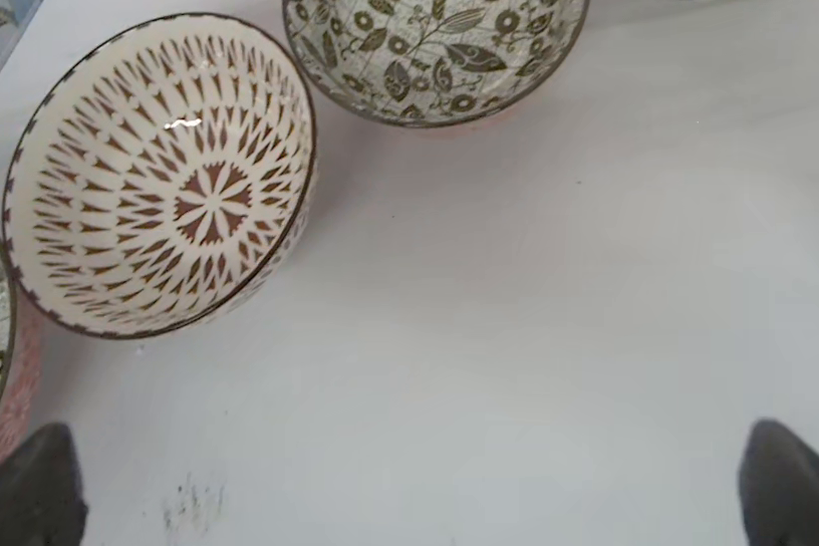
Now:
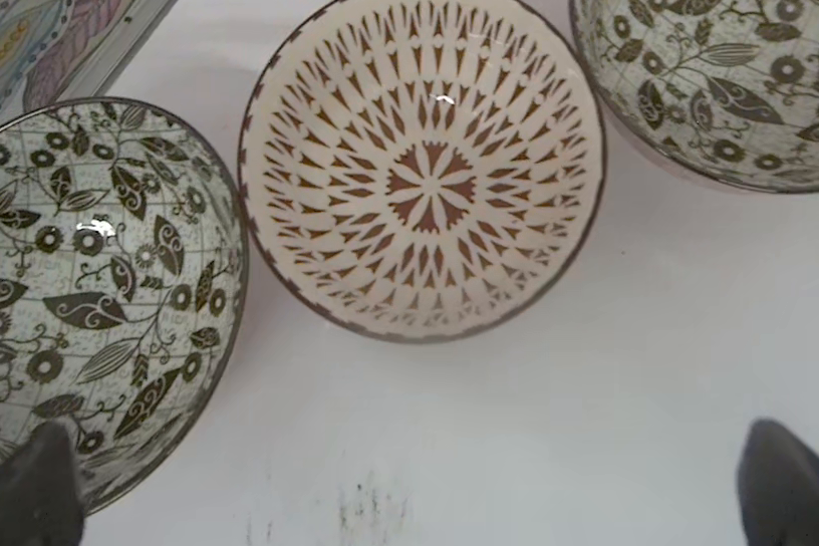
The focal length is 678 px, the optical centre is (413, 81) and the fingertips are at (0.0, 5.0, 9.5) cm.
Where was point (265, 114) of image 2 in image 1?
[30, 175]
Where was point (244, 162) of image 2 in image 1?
[8, 220]
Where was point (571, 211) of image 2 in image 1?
[300, 188]
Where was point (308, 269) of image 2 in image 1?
[81, 299]
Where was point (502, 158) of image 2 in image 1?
[269, 160]
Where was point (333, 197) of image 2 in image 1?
[122, 234]
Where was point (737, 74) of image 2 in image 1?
[470, 36]
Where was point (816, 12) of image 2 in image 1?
out of view
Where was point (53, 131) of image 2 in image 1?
out of view
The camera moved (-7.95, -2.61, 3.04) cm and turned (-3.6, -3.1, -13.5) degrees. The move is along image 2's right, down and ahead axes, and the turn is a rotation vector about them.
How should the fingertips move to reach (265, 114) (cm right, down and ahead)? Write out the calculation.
Match in image 1: (30, 175)
Lens distortion: small
Corrected for the turn = (30, 175) rotated by (3.6, 3.1, 13.5) degrees = (72, 46)
Shift in x = 72 - 265 = -193 px
Pixels from centre = 72 - 413 = -341 px
Depth = (focal length * move right - pixels from centre * move ahead) / shift = (678 * (-7.95) - (-341) * 3.04) / (-193) = (-5390.1 - (-1036.64)) / (-193) = -4353.46 / (-193) = 22.6 cm
Right of the camera = (x - centre x) * depth / focal length = (265 - 413) * 22.6 / 678 = -4.9 cm
Down from the camera = (y - centre y) * depth / focal length = (114 - 81) * 22.6 / 678 = 1.1 cm
Offset = (right, down, depth) - fingertips = (-4.9, 1.1, 22.6) - (0.0, 5.0, 9.5) = (-4.9, -3.9, 13.1) cm
Would the fingertips close on that exact spot? no
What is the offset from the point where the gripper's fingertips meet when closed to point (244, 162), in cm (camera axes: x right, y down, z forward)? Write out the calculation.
Match in image 1: (8, 220)
Lens distortion: small
Corrected for the turn = (8, 220) rotated by (3.6, 3.1, 13.5) degrees = (43, 83)
Shift in x = 43 - 244 = -201 px
Pixels from centre = 43 - 413 = -370 px
Depth = (focal length * move right - pixels from centre * move ahead) / shift = (678 * (-7.95) - (-370) * 3.04) / (-201) = (-5390.1 - (-1124.8)) / (-201) = -4265.3 / (-201) = 21.2 cm
Right of the camera = (x - centre x) * depth / focal length = (244 - 413) * 21.2 / 678 = -5.3 cm
Down from the camera = (y - centre y) * depth / focal length = (162 - 81) * 21.2 / 678 = 2.5 cm
Offset = (right, down, depth) - fingertips = (-5.3, 2.5, 21.2) - (0.0, 5.0, 9.5) = (-5.3, -2.5, 11.7) cm
Would the fingertips close on that exact spot? no
